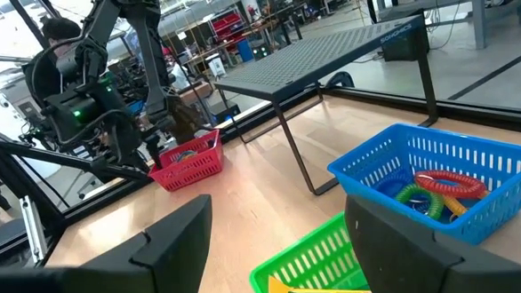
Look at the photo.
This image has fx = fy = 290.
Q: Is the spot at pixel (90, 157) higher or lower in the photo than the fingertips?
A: higher
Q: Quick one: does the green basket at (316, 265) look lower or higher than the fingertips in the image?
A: lower
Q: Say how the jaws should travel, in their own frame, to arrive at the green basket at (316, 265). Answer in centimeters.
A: right by 4.3 / down by 12.2 / forward by 10.9
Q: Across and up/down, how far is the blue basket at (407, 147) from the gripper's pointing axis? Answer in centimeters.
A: right by 17.4 / down by 5.5
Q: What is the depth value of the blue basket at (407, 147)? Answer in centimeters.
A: 34.8
